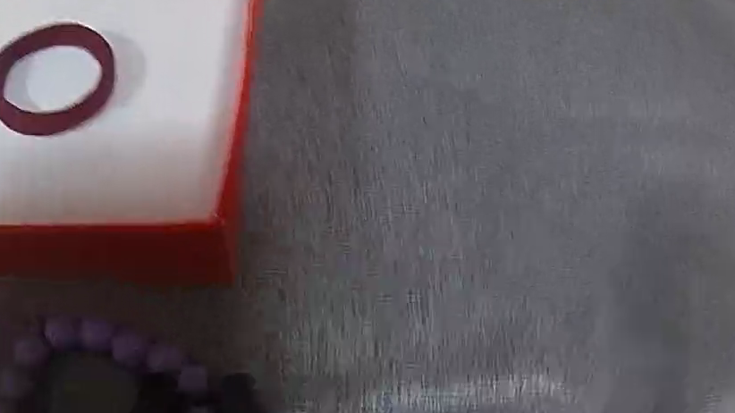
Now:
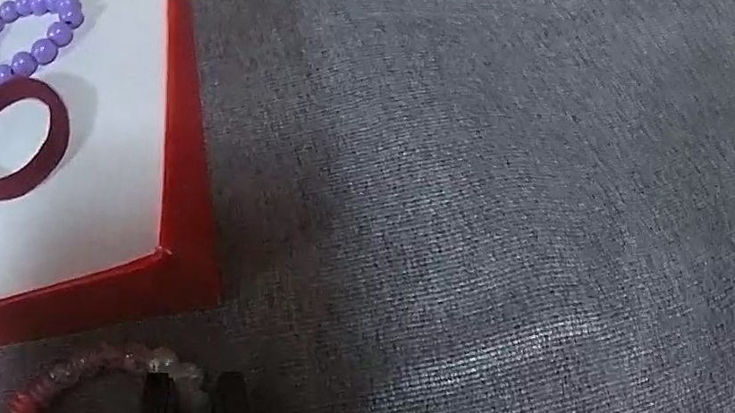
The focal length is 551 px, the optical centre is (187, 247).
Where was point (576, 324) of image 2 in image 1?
[545, 382]
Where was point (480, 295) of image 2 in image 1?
[469, 338]
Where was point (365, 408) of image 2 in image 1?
[353, 412]
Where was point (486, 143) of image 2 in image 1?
[497, 210]
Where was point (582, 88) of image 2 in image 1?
[586, 188]
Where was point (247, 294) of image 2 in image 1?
[261, 284]
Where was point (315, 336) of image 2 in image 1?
[318, 337]
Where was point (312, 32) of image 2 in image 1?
[362, 69]
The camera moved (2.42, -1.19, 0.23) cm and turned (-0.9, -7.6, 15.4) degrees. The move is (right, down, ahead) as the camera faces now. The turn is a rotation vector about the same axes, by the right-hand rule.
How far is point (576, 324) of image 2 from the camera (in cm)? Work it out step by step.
In image 1: (545, 382)
Lens distortion: too large to triangulate
Depth ≈ 10.1 cm
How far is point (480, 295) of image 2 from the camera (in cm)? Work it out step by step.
In image 1: (469, 338)
Lens distortion: too large to triangulate
Depth ≈ 11.3 cm
